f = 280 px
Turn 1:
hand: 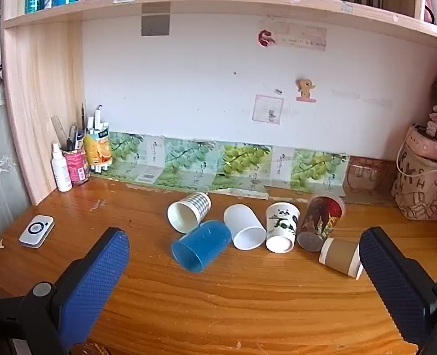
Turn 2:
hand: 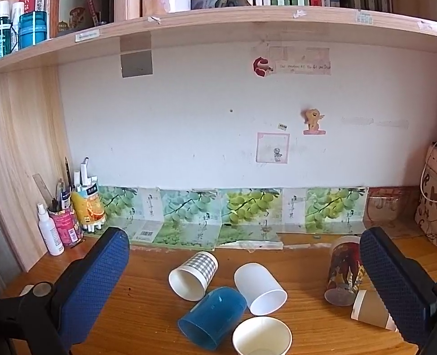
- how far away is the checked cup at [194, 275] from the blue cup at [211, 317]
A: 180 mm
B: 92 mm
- B
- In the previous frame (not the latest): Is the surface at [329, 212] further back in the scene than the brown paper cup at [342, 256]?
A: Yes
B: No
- A
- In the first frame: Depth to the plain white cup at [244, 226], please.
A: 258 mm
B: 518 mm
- B
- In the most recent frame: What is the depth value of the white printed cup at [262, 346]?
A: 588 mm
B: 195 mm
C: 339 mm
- C
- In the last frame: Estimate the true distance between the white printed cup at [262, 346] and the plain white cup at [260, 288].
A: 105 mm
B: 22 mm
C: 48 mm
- A
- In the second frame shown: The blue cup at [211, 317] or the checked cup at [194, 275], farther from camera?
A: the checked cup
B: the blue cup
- A
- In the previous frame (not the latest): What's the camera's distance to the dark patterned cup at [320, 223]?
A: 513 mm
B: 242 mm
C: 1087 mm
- A
